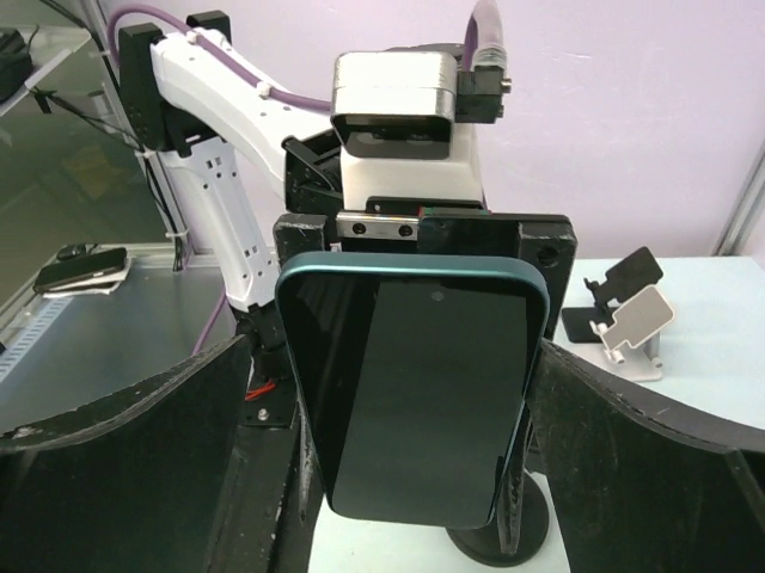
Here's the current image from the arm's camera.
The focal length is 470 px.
From this vantage point, how far off is the phone at x=412, y=346?
128 mm

State the lateral offset of the phone at x=412, y=346 with respect to the gripper tips.
Right by 8 mm

